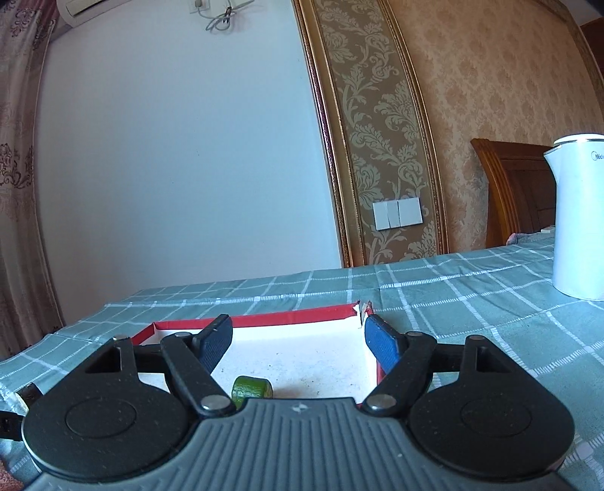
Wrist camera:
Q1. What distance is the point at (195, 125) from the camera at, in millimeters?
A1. 852mm.

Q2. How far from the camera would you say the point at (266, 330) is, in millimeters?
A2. 355mm.

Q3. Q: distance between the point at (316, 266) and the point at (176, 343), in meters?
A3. 0.837m.

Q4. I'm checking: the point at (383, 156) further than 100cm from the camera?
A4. No.

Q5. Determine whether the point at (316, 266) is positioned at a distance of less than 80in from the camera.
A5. Yes.

